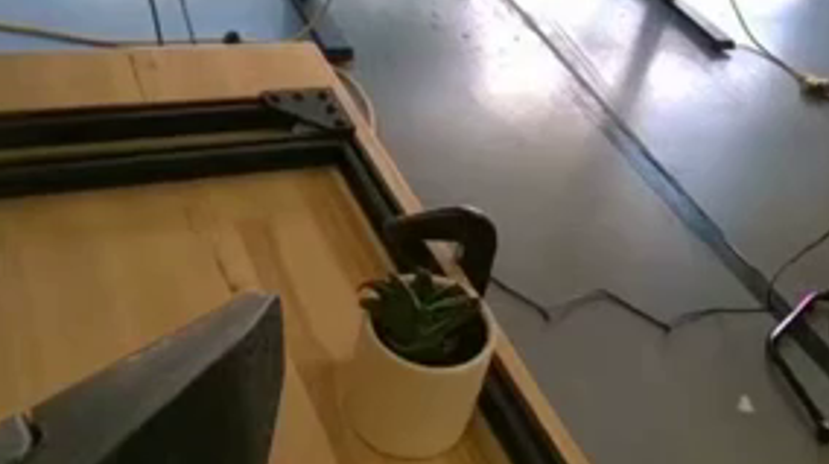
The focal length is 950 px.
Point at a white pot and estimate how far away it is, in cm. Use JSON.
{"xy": [410, 404], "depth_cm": 50.9}
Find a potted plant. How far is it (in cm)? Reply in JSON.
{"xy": [421, 348], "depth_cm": 51.0}
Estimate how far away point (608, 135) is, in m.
2.621
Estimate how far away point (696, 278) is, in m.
2.179
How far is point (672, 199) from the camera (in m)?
2.435
